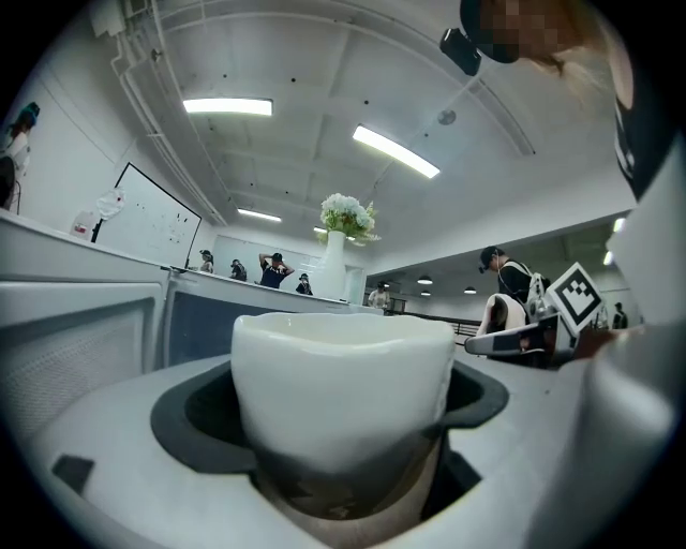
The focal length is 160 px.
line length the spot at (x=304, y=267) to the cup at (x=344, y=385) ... 5.54 meters.
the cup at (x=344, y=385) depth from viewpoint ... 0.06 meters.
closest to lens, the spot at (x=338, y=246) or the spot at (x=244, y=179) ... The spot at (x=338, y=246).
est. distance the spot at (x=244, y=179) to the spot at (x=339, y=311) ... 5.12 meters.
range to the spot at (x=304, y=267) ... 5.44 meters.
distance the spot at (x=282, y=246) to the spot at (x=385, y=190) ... 3.64 meters.
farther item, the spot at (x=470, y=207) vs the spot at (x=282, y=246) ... The spot at (x=282, y=246).
